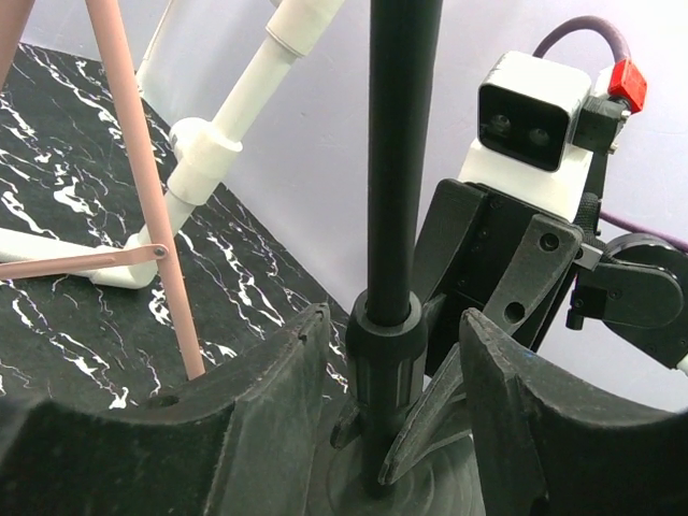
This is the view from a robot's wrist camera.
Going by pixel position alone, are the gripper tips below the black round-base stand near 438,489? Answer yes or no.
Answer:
no
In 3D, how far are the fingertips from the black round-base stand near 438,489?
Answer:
11.1cm
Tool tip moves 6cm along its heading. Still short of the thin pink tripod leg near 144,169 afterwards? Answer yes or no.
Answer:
yes
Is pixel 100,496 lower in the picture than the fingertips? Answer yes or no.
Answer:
yes
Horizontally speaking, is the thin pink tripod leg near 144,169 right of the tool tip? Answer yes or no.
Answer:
no
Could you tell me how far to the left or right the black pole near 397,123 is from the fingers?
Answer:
right by 0.2cm
